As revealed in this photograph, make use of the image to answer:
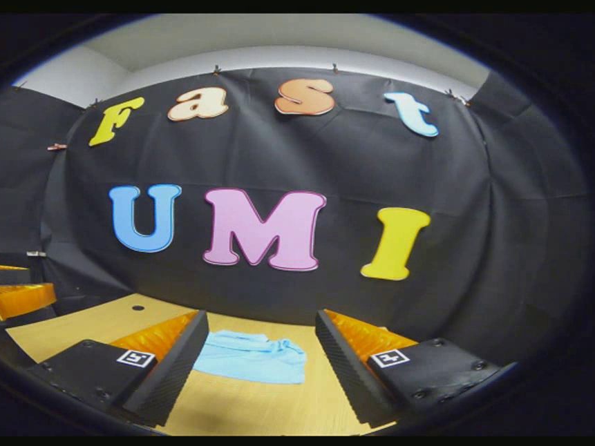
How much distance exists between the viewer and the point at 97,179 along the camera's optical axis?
52.9cm

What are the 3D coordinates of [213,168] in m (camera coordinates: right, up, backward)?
(-0.252, 0.198, -0.588)

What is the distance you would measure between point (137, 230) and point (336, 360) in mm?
794

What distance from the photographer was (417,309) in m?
0.709

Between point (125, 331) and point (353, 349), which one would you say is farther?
point (125, 331)

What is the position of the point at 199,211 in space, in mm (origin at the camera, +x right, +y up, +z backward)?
(-305, 45, -607)

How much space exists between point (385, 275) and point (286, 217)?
418 mm

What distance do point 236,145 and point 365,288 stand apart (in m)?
0.685

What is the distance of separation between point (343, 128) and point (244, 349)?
87.2 cm

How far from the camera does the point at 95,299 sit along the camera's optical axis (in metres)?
0.517

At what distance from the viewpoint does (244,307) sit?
677 mm

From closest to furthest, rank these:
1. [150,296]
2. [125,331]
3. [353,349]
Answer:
[353,349]
[125,331]
[150,296]

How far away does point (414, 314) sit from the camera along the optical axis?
71.6cm

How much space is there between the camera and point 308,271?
0.657 meters

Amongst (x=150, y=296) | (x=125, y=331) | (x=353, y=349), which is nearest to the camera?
(x=353, y=349)

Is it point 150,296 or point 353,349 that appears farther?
point 150,296

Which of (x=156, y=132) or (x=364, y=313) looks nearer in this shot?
(x=156, y=132)

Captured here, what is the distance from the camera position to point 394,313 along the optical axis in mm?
711

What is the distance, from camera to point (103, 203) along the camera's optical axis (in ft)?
1.814

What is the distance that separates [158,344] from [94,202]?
90.1cm

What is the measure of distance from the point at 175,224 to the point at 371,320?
84.2 centimetres

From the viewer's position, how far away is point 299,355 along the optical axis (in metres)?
0.566

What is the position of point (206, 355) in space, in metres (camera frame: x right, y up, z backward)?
(-0.264, -0.468, -0.474)
